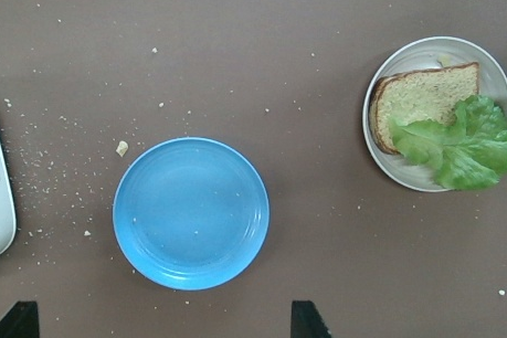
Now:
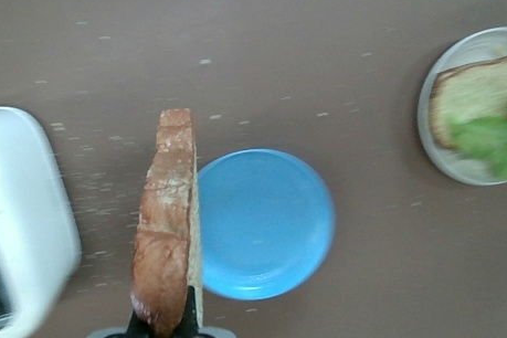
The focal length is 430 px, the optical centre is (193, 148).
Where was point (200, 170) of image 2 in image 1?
[141, 154]
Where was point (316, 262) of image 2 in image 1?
[252, 256]
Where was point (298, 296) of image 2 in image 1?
[236, 292]
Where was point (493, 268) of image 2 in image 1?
[435, 279]
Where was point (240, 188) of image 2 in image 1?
[181, 176]
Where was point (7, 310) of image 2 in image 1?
out of view
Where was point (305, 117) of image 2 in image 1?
[250, 111]
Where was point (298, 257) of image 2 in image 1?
[236, 251]
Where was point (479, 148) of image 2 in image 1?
[419, 153]
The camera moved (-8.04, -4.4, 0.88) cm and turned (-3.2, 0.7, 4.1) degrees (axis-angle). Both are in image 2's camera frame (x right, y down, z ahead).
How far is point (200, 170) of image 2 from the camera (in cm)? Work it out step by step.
Match in image 1: (141, 154)
Lens distortion: small
Without the rotation = (141, 154) rotated by (3.2, -0.7, -4.1) degrees = (135, 134)
Shift in x = 135 - 200 = -65 px
Pixels from centre = 135 - 193 = -58 px
Depth = (focal length × move right - pixels from centre × move ahead) / shift = (430 × (-8.04) - (-58) × 0.88) / (-65) = (-3457.2 - (-51.04)) / (-65) = -3406.16 / (-65) = 52.4 cm
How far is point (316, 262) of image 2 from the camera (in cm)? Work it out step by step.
Match in image 1: (252, 256)
Lens distortion: small
Without the rotation = (252, 256) rotated by (3.2, -0.7, -4.1) degrees = (253, 226)
Shift in x = 253 - 316 = -63 px
Pixels from centre = 253 - 193 = 60 px
Depth = (focal length × move right - pixels from centre × move ahead) / shift = (430 × (-8.04) - 60 × 0.88) / (-63) = (-3457.2 - 52.8) / (-63) = -3510 / (-63) = 55.7 cm
